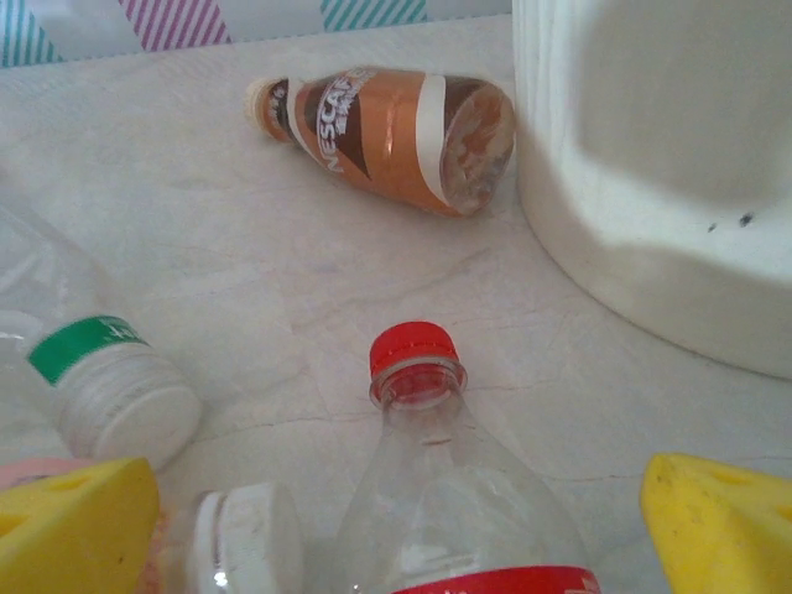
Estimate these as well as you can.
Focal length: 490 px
<question>Is the brown coffee bottle beyond where the jaws end up after a 70 mm advance along their pointing direction? Yes or no?</question>
<answer>yes</answer>
<question>distance from fingertips to the white cap? Reply in plain English.</question>
<answer>That's about 46 mm.</answer>
<question>Does the hand's line of travel pass the brown coffee bottle at a distance of 20 mm or less? Yes or no?</question>
<answer>no</answer>
